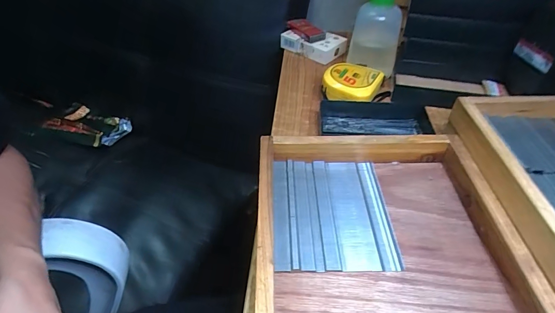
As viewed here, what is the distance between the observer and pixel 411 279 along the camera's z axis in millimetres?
266

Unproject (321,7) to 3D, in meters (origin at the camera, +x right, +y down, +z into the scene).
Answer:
(0.096, -0.328, 0.754)

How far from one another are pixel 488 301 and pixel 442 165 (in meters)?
0.143

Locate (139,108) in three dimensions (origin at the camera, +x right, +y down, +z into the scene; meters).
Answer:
(-0.419, -0.145, 1.040)

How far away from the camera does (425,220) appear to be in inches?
12.09

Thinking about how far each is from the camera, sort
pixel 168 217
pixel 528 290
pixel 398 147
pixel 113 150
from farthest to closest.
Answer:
pixel 113 150 > pixel 168 217 > pixel 398 147 > pixel 528 290

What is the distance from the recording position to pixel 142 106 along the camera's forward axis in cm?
103.1

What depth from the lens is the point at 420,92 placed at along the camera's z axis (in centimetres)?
42.9

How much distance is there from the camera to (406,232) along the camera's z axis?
0.297 metres

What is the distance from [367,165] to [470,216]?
10.5 cm

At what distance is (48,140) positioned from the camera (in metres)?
0.912

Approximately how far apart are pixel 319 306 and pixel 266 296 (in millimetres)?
47

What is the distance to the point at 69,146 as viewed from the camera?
2.984 feet

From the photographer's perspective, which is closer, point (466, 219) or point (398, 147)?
point (466, 219)

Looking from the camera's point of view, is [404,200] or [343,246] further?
[404,200]

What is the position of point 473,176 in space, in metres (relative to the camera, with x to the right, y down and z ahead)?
(0.175, 0.018, 0.305)

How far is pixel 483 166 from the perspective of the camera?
11.94 inches

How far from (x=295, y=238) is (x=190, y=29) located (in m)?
0.872

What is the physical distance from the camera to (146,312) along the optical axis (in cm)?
48.2

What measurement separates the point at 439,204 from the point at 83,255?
1.314 ft

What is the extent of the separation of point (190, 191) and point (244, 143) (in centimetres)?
24.2

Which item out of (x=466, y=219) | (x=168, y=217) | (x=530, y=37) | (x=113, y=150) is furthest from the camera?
(x=113, y=150)
